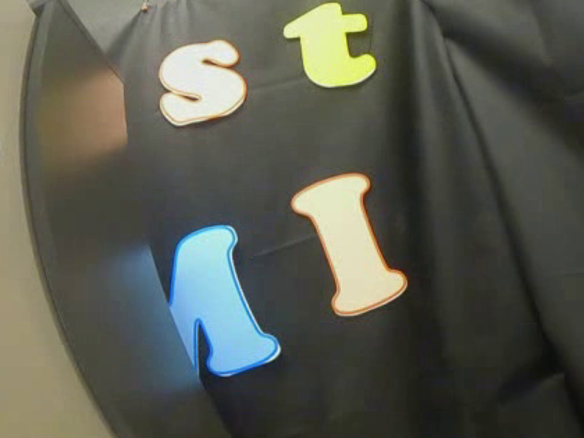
Query: The surface at (x=344, y=49): how much farther than the surface at (x=473, y=128)? Roughly is fine. Tell me briefly.
Result: The surface at (x=344, y=49) sits 14 centimetres further back.
Query: The surface at (x=499, y=289): how much farther than the surface at (x=95, y=259)? Roughly is fine. Tell me briefly.
Result: The surface at (x=499, y=289) sits 36 centimetres further back.
Query: Does the camera see the surface at (x=412, y=29) from a shorter distance than the surface at (x=380, y=391)?
Result: no
